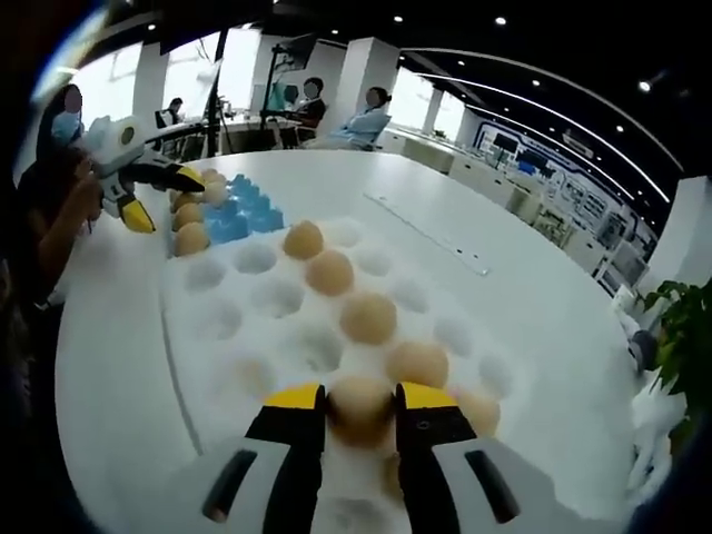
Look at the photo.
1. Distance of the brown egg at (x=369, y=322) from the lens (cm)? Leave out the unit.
15.9
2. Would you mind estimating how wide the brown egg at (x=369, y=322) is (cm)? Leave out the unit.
4.1
